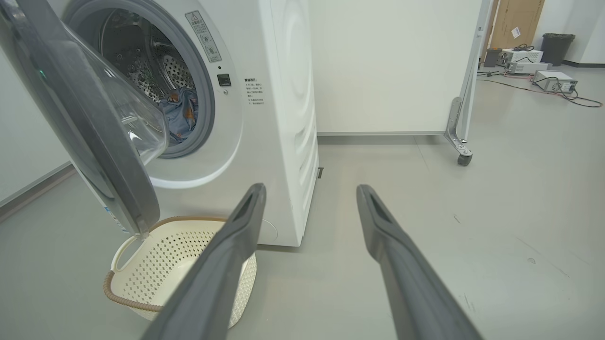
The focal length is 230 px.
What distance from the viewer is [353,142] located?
3.868 ft

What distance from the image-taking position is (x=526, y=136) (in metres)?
1.072

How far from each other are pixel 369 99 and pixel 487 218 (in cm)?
61.1

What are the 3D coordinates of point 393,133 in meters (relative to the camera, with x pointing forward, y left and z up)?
(1.074, -0.430, 0.161)

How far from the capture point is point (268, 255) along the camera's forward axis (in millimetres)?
642

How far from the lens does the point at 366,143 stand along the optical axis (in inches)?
45.56

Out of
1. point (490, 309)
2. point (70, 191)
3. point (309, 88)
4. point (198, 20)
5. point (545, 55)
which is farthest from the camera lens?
point (545, 55)

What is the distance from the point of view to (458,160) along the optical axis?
0.937 metres

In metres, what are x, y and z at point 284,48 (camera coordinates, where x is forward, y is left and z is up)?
(0.452, 0.030, 0.235)

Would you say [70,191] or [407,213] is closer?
[407,213]

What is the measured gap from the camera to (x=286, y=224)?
22.75 inches

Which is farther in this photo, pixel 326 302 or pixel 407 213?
pixel 407 213

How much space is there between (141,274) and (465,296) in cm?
74.2

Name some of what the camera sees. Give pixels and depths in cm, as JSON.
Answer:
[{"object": "washing machine", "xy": [283, 118], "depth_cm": 45.8}, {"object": "steel drum", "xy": [142, 56], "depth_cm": 70.2}, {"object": "grey gasket", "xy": [205, 95], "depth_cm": 43.5}]

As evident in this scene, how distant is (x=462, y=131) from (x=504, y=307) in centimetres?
79.2

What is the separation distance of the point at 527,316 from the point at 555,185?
589 millimetres

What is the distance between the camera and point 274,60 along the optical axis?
1.281 ft

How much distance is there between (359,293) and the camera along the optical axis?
533mm
